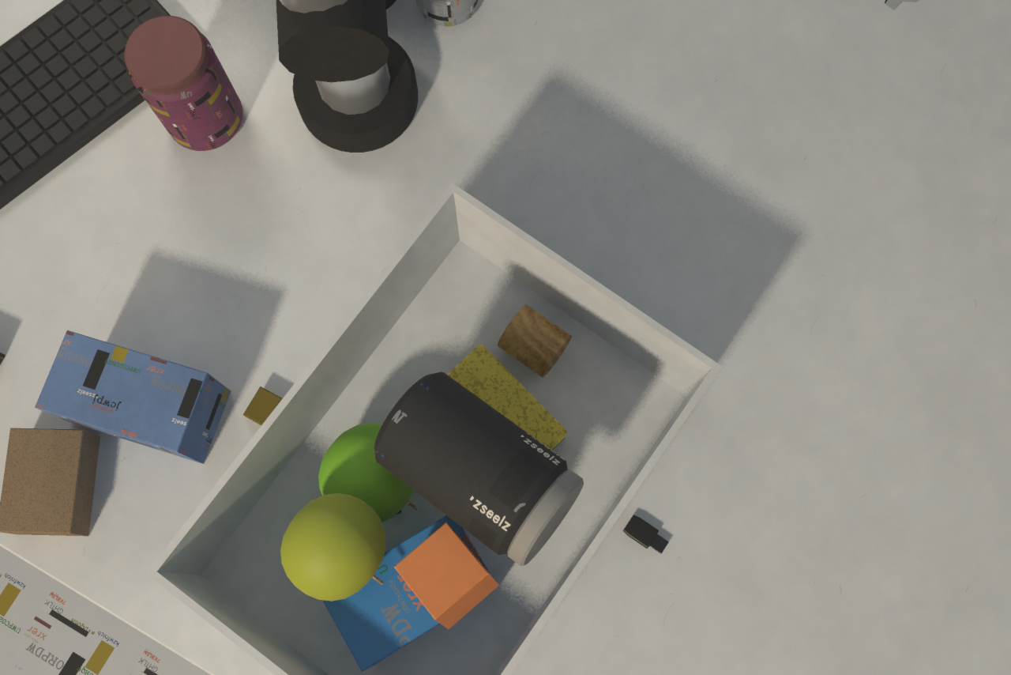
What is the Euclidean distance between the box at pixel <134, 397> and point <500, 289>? About 32.5 centimetres.
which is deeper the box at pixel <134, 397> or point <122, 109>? Point <122, 109>.
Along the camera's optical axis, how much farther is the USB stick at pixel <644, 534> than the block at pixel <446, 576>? About 12.6 centimetres.
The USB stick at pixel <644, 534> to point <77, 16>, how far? About 71.6 centimetres.
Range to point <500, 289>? About 95.4 centimetres.
